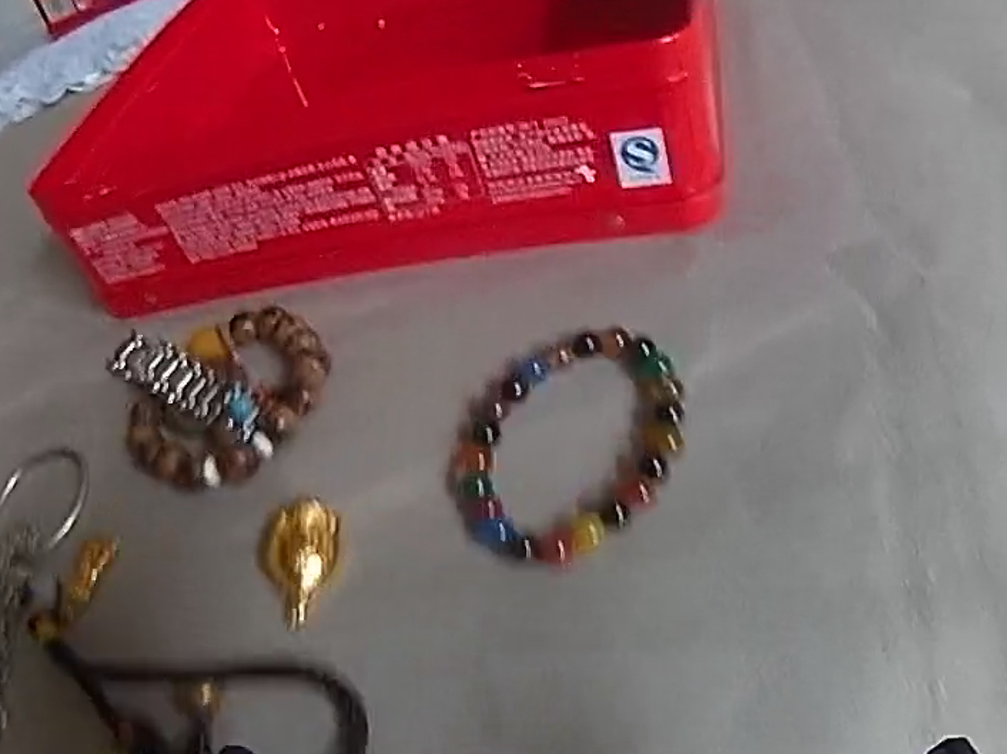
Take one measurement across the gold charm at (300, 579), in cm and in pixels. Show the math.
Physical size ≈ 3.3 cm
Opposite edges: (300, 499), (300, 626)
Size in pixels = 626 - 499 = 127 px
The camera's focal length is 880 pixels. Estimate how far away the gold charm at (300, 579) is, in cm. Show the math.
Depth = focal length * physical size / size in pixels = 880 * 3.3 / 127 = 22.9 cm
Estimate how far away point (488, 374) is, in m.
0.246
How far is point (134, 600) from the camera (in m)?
0.228
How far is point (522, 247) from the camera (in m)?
0.275
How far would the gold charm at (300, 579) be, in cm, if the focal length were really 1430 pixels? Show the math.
Depth = focal length * physical size / size in pixels = 1430 * 3.3 / 127 = 37.2 cm
